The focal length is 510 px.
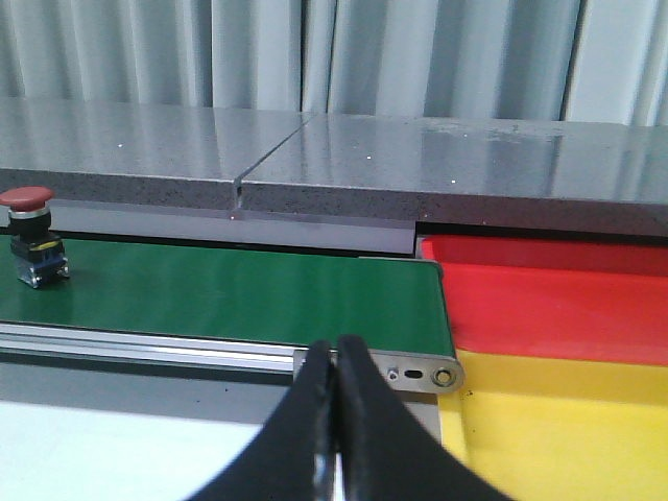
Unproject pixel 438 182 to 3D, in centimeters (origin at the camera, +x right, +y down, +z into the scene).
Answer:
(13.5, -7.0, 64.4)

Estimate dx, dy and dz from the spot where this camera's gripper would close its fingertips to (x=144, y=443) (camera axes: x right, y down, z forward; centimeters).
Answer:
(-13.2, 10.9, 24.1)

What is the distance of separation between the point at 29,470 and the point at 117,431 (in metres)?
0.056

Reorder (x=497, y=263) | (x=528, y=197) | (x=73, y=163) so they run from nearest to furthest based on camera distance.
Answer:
(x=528, y=197) < (x=497, y=263) < (x=73, y=163)

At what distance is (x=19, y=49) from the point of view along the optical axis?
1.267m

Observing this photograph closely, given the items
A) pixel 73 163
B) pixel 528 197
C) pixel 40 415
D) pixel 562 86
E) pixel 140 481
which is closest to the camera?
pixel 140 481

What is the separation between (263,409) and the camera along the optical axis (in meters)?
0.390

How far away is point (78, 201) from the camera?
669 millimetres

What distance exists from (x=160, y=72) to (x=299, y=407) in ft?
4.369

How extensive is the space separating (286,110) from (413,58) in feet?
1.042

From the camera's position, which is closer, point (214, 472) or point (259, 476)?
point (259, 476)

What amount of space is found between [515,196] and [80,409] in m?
0.477

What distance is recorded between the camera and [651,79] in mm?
1117

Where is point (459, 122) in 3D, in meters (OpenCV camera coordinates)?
(0.278, -0.249, 1.109)

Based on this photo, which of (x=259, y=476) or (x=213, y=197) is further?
(x=213, y=197)

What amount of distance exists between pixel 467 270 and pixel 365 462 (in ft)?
1.871

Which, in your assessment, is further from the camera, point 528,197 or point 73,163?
point 73,163

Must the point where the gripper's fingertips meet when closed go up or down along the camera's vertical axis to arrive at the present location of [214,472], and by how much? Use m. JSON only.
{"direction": "down", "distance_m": 0.120}

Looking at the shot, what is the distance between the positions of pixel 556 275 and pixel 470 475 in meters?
0.600

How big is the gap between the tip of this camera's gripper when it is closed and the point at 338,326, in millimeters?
259

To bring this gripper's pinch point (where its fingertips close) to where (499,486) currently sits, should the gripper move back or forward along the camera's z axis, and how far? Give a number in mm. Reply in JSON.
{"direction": "forward", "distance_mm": 208}

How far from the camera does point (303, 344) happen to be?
0.350m

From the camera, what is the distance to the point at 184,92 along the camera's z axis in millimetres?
1284

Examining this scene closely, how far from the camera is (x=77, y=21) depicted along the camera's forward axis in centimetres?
122.5

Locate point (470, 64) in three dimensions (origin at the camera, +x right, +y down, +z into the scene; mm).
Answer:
(323, -404, 1199)

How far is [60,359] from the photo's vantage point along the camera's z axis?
1.453ft

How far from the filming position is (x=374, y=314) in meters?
0.388
